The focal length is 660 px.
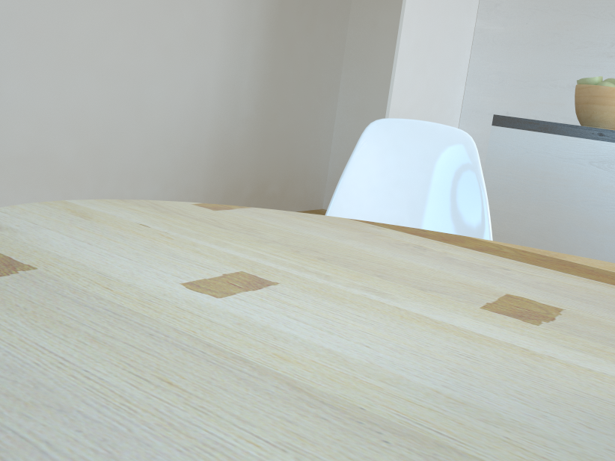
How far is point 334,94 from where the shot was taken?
5431 mm

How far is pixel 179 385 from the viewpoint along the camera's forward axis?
0.42 meters

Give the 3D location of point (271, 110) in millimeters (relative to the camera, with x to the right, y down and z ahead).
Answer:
(-266, -878, 4824)

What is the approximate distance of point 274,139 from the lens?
4.93 m

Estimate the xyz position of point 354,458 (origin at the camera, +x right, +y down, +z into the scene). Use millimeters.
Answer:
(26, 123, 366)

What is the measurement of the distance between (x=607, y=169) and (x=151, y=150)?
270 cm

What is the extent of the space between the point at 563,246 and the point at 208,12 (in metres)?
2.79

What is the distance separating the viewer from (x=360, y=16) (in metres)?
5.30

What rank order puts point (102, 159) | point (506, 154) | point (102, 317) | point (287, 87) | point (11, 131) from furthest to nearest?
point (287, 87)
point (102, 159)
point (11, 131)
point (506, 154)
point (102, 317)

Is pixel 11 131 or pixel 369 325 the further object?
pixel 11 131

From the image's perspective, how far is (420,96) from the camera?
374cm

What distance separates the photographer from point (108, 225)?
829 millimetres

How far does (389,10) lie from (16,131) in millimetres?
3064

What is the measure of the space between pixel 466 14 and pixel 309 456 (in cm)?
404

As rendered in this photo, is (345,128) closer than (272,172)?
No

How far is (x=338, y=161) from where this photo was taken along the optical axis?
5.55 metres

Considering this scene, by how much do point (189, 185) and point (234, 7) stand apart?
1.21 meters

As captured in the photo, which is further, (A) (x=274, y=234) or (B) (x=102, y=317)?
(A) (x=274, y=234)

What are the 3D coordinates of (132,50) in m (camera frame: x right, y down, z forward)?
(-0.99, -1.02, 3.71)

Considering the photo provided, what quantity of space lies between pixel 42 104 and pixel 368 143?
2379 mm

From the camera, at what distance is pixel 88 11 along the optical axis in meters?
3.44

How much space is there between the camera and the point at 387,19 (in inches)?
203

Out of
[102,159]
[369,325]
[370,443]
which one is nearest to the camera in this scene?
[370,443]
